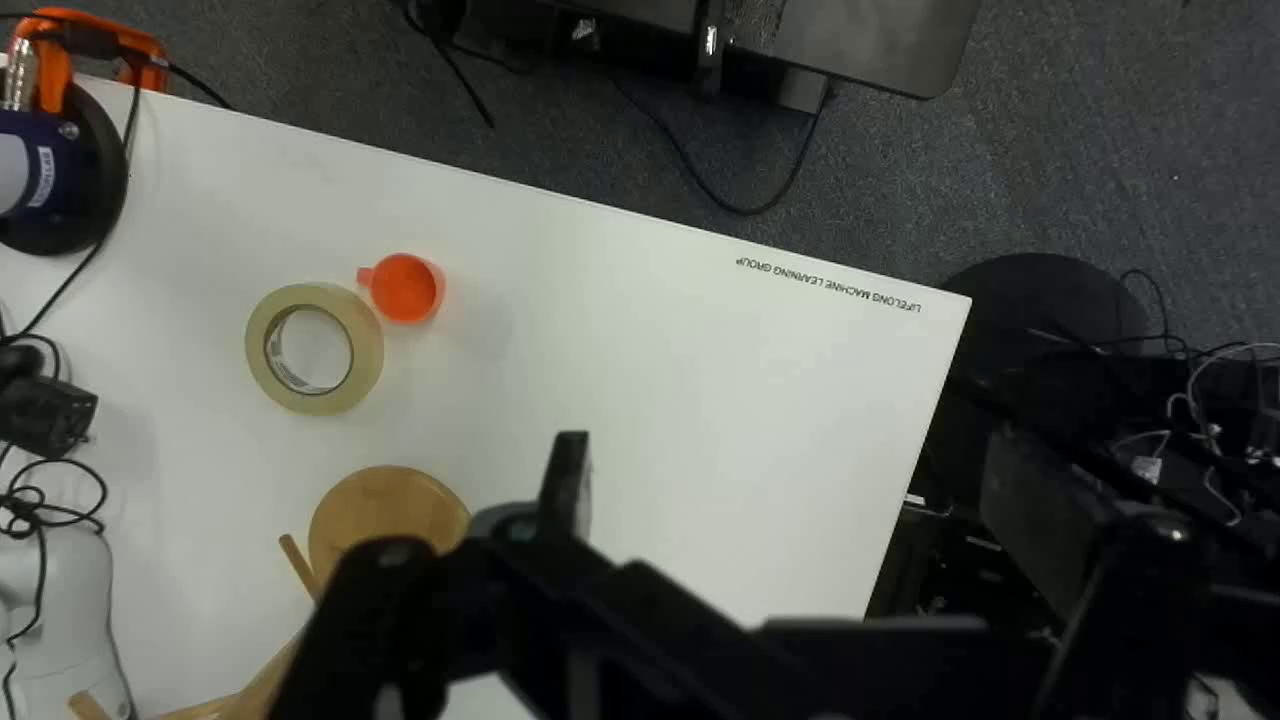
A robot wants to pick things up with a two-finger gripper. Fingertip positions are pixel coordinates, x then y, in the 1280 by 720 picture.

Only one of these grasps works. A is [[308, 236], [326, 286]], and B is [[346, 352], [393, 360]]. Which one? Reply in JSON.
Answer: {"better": "B", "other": "finger_hits_object"}

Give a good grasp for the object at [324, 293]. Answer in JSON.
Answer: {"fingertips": [[292, 274], [310, 324]]}

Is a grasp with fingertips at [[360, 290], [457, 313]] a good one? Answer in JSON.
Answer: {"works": true}

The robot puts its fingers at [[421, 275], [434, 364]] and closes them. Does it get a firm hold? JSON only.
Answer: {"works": false, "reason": "finger_hits_object"}

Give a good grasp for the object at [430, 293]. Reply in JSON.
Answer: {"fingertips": [[401, 242], [421, 332]]}

